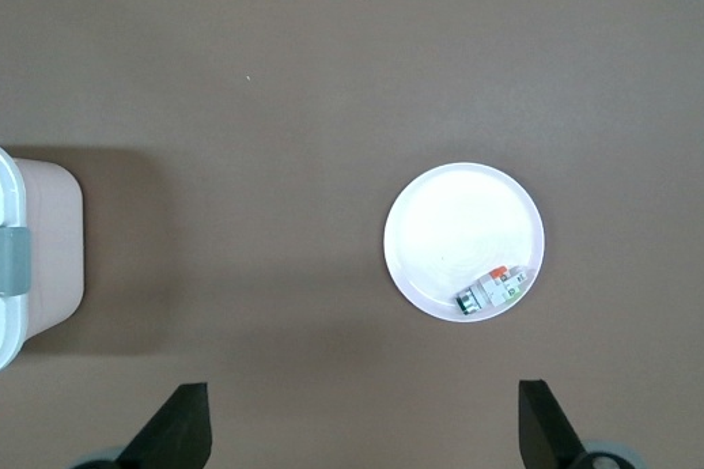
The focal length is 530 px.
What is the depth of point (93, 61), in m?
0.636
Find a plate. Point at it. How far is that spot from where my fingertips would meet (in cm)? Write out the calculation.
Where the fingertips would meet: pixel (364, 392), depth ≈ 16.4 cm
Plate: pixel (464, 222), depth ≈ 61.9 cm
Forward = object depth - fingertip depth = 61.9 - 16.4 = 45.5 cm
Right of the fingertips ≈ 8.8 cm
Down from the fingertips ≈ -3.4 cm
Straight-line distance = sqrt(forward^2 + right^2 + down^2) = sqrt(45.5^2 + 8.8^2 + (-3.4)^2) = 46.5 cm
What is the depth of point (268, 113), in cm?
62.9
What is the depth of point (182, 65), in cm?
63.2
